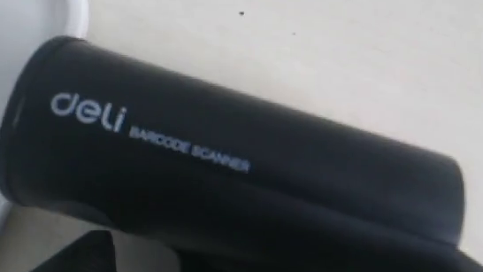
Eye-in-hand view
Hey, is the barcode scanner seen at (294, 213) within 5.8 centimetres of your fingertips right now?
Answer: Yes.
